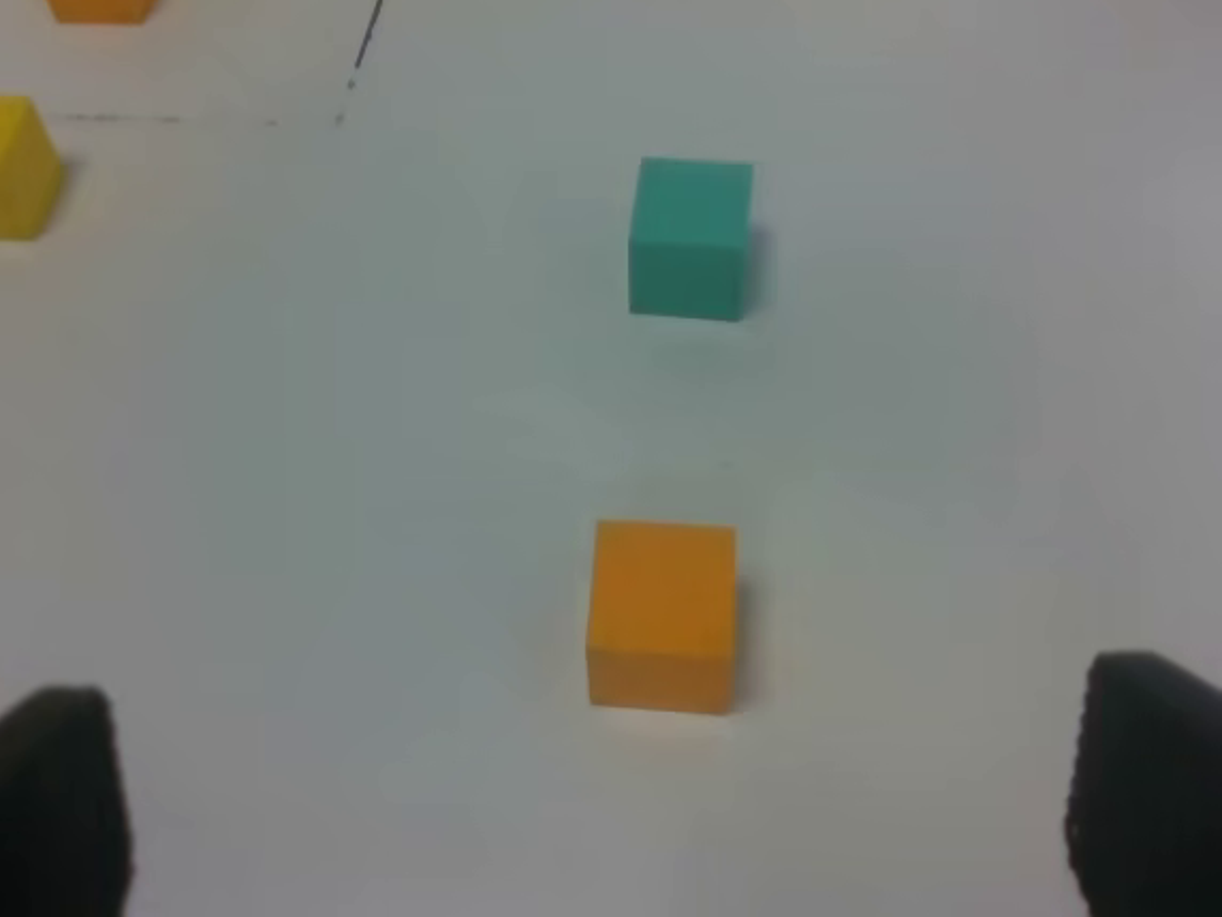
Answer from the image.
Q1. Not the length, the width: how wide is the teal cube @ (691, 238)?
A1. about 4.0 cm

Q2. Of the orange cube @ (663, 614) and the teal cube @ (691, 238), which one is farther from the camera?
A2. the teal cube

